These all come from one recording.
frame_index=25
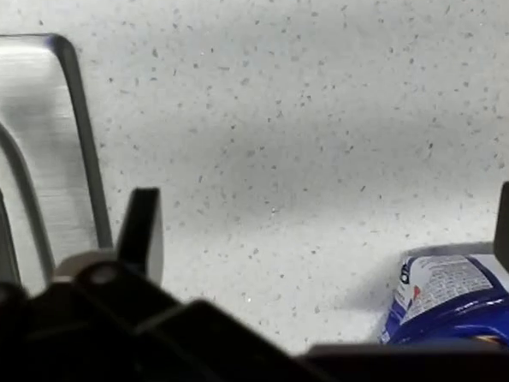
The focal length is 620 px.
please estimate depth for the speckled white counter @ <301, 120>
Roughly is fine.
That's 308 mm.
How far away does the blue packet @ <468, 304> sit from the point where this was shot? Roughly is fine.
Depth: 296 mm.
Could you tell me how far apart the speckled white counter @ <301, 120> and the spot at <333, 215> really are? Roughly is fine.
57 mm or so.
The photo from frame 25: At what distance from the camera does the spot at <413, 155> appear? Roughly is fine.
325 mm.
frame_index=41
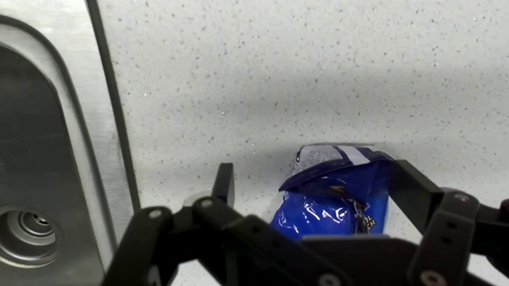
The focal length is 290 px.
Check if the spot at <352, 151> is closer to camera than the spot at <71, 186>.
yes
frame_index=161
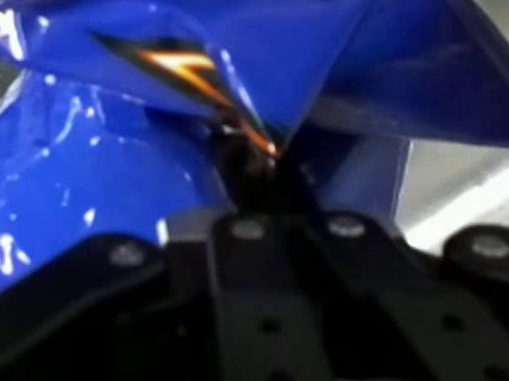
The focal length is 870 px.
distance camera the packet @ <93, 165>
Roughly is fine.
Close to 166 mm.
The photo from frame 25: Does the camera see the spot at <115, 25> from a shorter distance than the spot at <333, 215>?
yes
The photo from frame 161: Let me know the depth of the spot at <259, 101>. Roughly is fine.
Maybe 149 mm.
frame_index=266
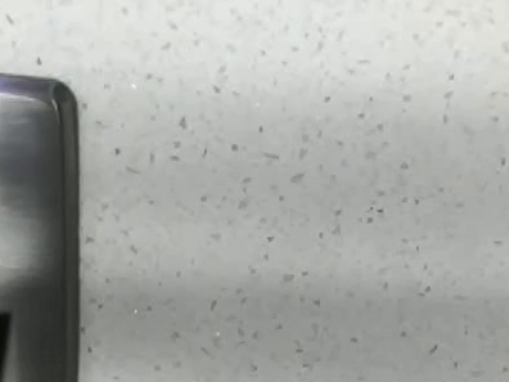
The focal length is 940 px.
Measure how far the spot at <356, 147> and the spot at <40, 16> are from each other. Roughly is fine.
Approximately 116 mm.
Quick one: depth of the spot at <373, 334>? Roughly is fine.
It's about 355 mm away.
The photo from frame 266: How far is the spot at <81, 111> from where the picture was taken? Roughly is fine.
312 mm from the camera.
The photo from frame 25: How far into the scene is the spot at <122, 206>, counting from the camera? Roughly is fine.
Looks like 313 mm.
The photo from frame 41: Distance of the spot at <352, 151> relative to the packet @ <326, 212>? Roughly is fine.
About 56 mm apart.
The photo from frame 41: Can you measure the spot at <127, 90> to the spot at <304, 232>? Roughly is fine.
It's about 193 mm.
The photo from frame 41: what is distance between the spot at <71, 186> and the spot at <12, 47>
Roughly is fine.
They're about 240 mm apart.
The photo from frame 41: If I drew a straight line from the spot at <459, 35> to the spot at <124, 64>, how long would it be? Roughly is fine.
It comes to 281 mm.
